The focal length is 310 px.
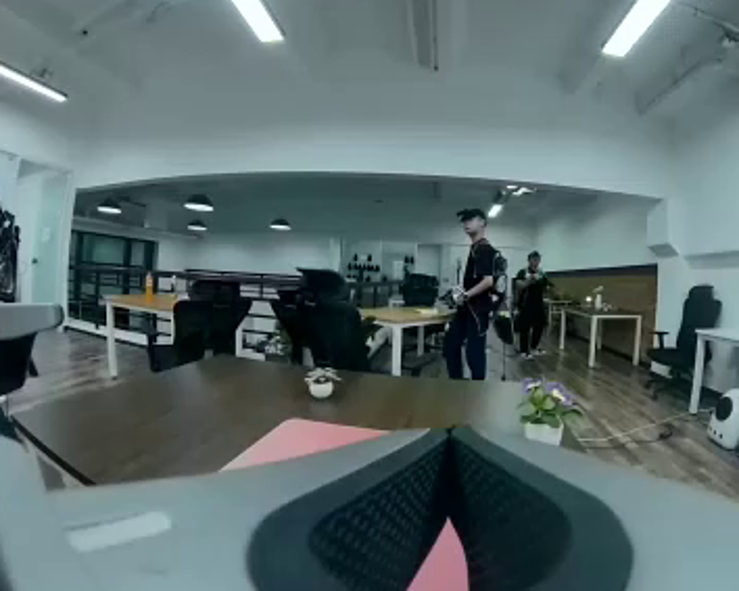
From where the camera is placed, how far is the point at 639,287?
306.6cm

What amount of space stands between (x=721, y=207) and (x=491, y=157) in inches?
89.54

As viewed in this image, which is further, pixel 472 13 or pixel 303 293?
pixel 472 13

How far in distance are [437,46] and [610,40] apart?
5.236ft

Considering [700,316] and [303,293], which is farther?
[700,316]

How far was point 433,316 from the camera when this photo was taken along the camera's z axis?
2766 millimetres

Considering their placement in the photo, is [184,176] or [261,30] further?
[184,176]

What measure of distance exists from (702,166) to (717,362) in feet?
6.513

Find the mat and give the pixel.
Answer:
(326, 443)

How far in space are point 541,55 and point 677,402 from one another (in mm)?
3656

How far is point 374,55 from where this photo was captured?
109.41 inches

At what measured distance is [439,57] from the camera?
8.236ft

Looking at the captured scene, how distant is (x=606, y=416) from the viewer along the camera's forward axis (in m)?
2.020

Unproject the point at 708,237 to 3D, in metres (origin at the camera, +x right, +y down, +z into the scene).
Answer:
(3.081, -0.504, 1.783)

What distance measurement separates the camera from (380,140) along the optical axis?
113.64 inches

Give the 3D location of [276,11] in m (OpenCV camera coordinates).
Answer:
(-0.995, -2.482, 2.249)

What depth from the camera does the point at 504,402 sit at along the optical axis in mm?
797

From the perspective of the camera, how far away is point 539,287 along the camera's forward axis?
386.5 centimetres
